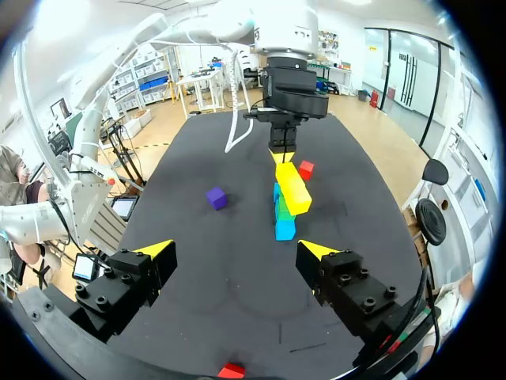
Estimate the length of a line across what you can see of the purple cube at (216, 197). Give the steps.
True span: about 4.4 cm
Opposite edges: (212, 188), (222, 208)
Apparent span = sqrt((222 - 212)^2 + (208 - 188)^2) = 22 px
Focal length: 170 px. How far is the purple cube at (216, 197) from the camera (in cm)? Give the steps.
Depth = focal length * true span / apparent span = 170 * 4.4 / 22 = 34.0 cm
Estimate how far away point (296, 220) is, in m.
0.311
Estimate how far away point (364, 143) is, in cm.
177.6
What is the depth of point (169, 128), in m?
2.386
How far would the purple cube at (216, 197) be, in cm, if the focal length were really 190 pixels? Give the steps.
Depth = focal length * true span / apparent span = 190 * 4.4 / 22 = 38.0 cm
